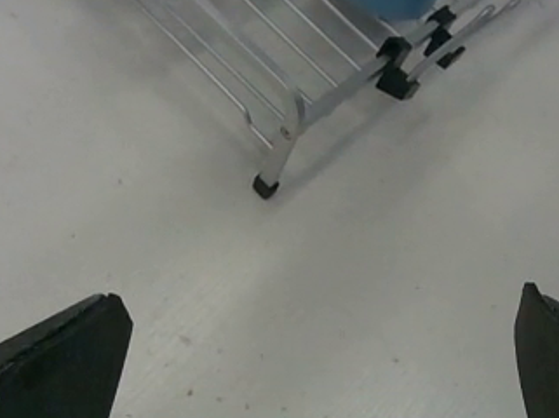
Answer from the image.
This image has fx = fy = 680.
Prompt: Which is at less depth: the surface at x=234, y=37 or the surface at x=68, y=343?
a: the surface at x=234, y=37
b: the surface at x=68, y=343
Response: b

Prompt: What's the straight distance from the surface at x=486, y=155 over to the surface at x=467, y=143?
Response: 1.7 cm.

Prompt: Estimate depth: the surface at x=385, y=272.
a: 43.1 cm
b: 25.8 cm
Response: a

